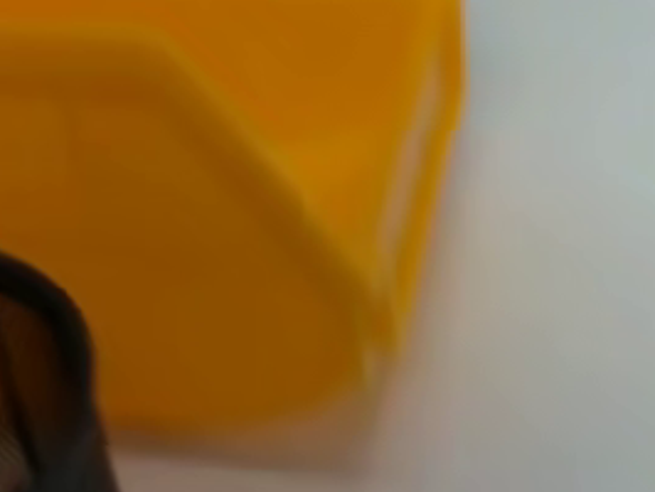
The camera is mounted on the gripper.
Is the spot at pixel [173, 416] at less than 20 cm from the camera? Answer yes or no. No
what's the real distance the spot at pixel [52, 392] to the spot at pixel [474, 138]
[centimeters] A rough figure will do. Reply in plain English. They're about 22 cm apart.
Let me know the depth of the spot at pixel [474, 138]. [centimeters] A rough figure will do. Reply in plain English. The depth is 46 cm.
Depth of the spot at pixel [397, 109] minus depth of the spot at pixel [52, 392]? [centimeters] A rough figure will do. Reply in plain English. My estimate is 9 cm.
